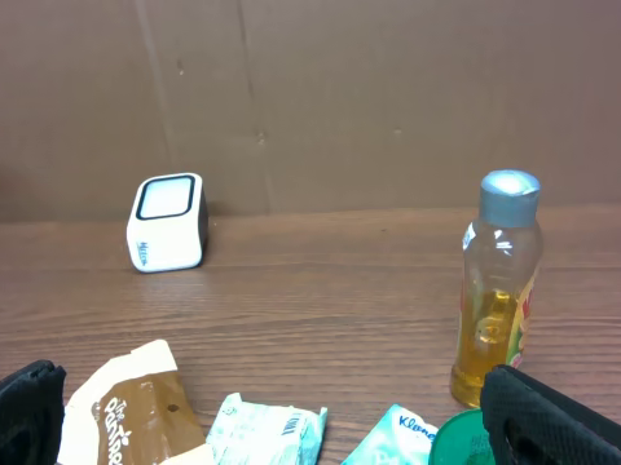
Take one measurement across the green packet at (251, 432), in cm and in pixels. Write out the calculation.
Physical size ≈ 7.2 cm
Opposite edges: (212, 426), (319, 444)
Size in the image = √((319 - 212)² + (444 - 426)²) = 109 px
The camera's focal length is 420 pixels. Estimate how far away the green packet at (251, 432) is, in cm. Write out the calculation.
Depth = focal length × physical size / size in the image = 420 × 7.2 / 109 = 27.7 cm
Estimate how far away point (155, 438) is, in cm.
24.9
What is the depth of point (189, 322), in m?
0.425
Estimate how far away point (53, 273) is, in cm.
56.2
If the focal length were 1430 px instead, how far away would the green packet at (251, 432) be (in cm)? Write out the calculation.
Depth = focal length × physical size / size in the image = 1430 × 7.2 / 109 = 94.5 cm
